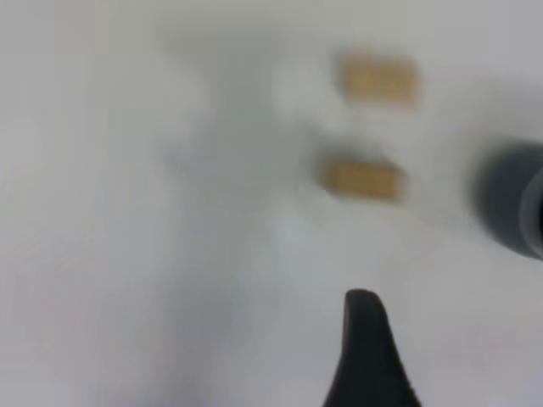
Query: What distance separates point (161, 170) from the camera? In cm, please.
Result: 47.5 cm
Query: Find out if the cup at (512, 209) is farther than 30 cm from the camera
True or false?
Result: True
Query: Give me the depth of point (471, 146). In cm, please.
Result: 47.5 cm
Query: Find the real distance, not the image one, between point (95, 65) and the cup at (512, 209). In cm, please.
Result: 38.4 cm
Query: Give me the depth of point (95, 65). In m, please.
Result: 0.457 m
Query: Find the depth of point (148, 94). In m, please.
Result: 0.463 m
